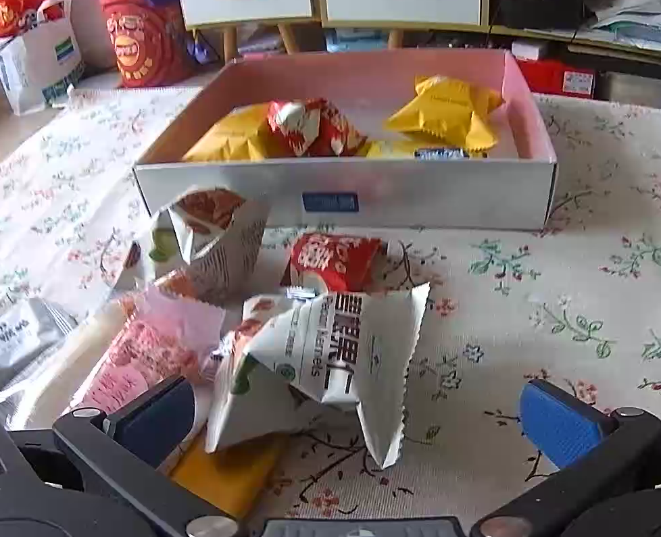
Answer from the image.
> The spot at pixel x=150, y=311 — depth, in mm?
202 mm
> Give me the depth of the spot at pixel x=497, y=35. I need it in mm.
1028 mm
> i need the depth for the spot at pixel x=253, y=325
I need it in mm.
184 mm
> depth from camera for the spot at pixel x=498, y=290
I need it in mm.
246 mm
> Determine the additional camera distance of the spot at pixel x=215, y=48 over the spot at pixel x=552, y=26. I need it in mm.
377 mm
